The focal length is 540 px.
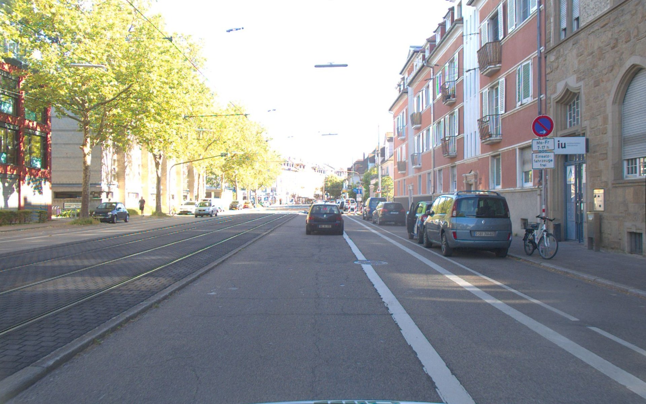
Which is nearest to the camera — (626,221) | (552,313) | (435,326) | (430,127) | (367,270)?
(435,326)

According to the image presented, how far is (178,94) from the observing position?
126ft

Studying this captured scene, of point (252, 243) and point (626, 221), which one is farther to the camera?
point (252, 243)

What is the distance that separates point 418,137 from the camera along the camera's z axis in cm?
4509

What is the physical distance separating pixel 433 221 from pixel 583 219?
5.03 meters

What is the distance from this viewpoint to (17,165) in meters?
37.1

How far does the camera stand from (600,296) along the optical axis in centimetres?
918

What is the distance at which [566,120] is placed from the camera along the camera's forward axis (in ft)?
61.3

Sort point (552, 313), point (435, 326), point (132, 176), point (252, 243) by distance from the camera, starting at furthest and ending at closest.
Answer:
1. point (132, 176)
2. point (252, 243)
3. point (552, 313)
4. point (435, 326)

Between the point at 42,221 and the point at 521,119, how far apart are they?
103 feet

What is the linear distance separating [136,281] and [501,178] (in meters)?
18.7

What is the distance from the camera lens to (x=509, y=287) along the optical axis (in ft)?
32.9

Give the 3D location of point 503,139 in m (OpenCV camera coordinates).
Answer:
(7.79, -2.49, 24.14)

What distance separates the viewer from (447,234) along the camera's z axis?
50.9ft

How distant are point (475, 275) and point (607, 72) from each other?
7.92 meters

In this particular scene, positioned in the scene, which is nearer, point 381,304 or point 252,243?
point 381,304

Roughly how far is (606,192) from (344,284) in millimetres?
9520

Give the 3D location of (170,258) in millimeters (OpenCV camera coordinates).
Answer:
(-3782, 1362, 13010)

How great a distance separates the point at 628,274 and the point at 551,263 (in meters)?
2.19

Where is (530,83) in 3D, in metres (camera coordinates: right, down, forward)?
(7.78, -4.22, 20.88)

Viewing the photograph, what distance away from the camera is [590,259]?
543 inches

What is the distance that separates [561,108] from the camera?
61.4ft

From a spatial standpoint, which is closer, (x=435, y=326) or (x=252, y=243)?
(x=435, y=326)
